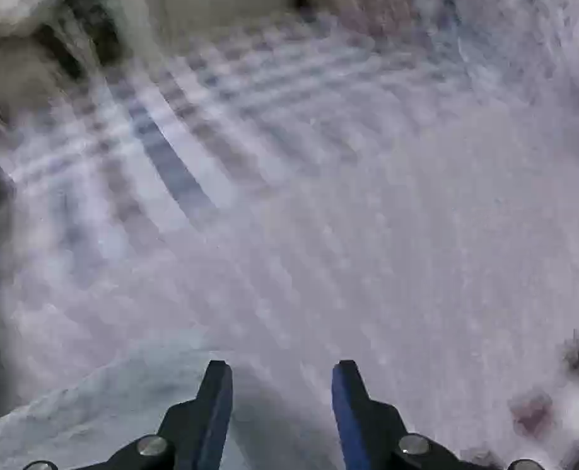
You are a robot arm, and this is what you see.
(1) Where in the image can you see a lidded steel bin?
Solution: no lidded steel bin in view
